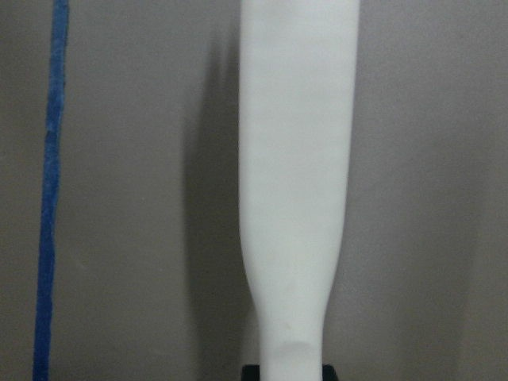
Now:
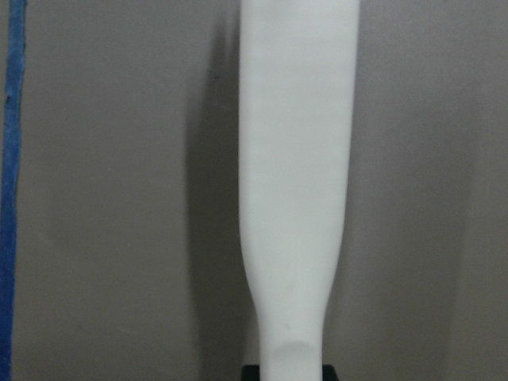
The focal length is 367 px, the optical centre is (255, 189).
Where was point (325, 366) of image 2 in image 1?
on the gripper
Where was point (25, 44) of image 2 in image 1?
[64, 82]
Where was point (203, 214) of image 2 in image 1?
[231, 241]
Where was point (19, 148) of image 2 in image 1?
[58, 178]
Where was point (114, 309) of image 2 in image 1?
[146, 331]
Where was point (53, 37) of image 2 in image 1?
[91, 75]
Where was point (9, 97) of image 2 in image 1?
[49, 131]
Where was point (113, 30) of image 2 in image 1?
[147, 68]
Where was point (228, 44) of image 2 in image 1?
hidden
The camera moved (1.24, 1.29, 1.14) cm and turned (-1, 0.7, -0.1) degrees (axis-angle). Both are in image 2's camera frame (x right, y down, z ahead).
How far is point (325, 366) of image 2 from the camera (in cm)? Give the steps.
Match in image 1: it moves with the camera, so can't triangulate
Depth ~ 11.4 cm
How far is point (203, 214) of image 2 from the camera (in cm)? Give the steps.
Match in image 1: (231, 241)
Lens distortion: small
Without the rotation = (231, 241) rotated by (1, -0.7, 0.1) degrees = (226, 234)
Disparity in x = 226 - 203 = 23 px
Pixels from centre = 226 - 255 = -29 px
Depth = (focal length * move right - pixels from centre * move ahead) / disparity = (367 * 1.24 - (-29) * 1.14) / 23 = (455.08 - (-33.06)) / 23 = 488.14 / 23 = 21.2 cm
